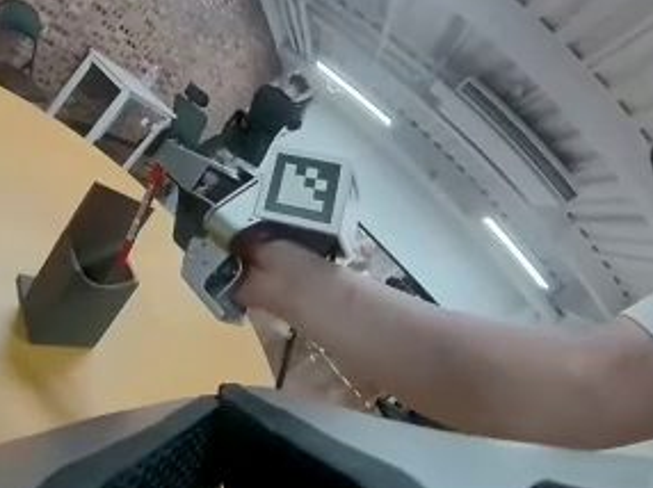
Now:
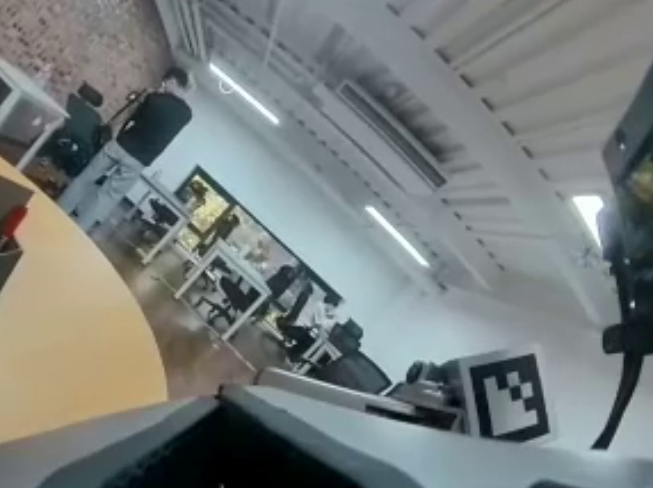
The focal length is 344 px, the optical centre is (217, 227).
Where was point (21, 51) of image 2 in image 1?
[129, 53]
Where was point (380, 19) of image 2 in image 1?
[504, 9]
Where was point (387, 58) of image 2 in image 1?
[513, 52]
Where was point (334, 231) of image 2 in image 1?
[447, 243]
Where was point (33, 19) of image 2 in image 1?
[139, 21]
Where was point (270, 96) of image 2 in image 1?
[381, 96]
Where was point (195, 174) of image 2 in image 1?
hidden
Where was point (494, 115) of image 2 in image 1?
[632, 120]
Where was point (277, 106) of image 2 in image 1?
[389, 105]
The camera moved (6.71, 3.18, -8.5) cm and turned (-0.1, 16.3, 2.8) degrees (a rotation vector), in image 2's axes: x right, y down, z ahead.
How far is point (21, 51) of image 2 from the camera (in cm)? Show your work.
Match in image 1: (129, 53)
Lens distortion: too large to triangulate
Depth ≈ 238.1 cm
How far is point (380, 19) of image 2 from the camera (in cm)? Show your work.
Match in image 1: (504, 9)
Lens distortion: too large to triangulate
Depth ≈ 194.0 cm
